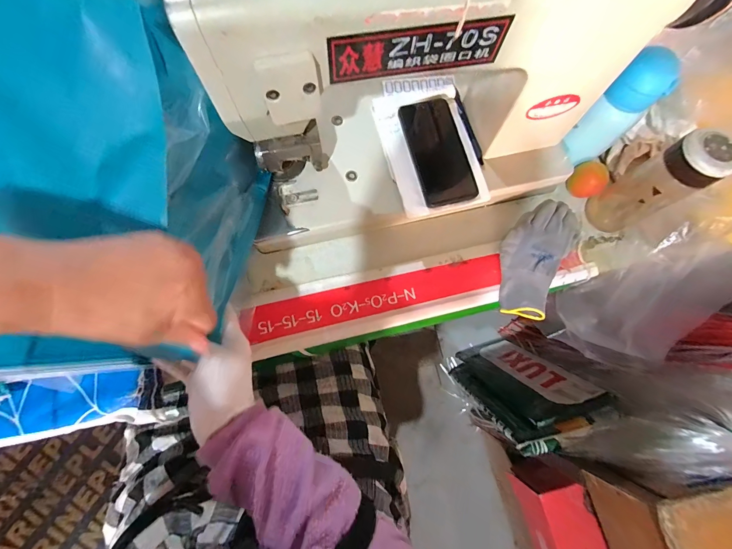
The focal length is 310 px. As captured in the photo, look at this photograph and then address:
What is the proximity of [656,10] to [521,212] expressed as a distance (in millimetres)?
256

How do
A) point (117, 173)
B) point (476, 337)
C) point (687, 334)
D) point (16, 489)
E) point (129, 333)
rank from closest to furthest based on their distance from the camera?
point (129, 333), point (117, 173), point (16, 489), point (687, 334), point (476, 337)

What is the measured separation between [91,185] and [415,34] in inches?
11.58

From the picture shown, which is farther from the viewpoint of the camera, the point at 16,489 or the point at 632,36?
the point at 16,489

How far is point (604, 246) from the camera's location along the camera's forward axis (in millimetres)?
499

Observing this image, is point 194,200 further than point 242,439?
Yes

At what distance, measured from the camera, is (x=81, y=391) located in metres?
0.391

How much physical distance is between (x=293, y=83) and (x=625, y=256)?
1.724 ft

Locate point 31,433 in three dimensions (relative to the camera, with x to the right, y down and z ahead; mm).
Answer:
(-413, 196, 387)

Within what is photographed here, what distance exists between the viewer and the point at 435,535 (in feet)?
3.298

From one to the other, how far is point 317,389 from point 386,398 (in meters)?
0.641

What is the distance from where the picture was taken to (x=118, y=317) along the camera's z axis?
209 millimetres

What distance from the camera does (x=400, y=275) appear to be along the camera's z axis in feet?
1.563

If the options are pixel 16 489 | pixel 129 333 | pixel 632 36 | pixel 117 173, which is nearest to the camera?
pixel 129 333

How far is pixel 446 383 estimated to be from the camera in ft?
3.560

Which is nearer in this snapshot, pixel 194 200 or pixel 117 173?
pixel 117 173

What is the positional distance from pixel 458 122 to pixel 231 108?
1.101ft

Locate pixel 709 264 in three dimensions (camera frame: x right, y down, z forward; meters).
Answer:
(0.591, -0.017, 0.540)

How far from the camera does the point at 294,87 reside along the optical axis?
28.2 cm

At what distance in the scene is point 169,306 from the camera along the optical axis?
0.226 m

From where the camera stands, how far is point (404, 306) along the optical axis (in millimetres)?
463

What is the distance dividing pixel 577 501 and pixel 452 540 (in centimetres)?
58.1

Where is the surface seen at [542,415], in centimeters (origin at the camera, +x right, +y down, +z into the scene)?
(40.5, 32.3, 71.9)
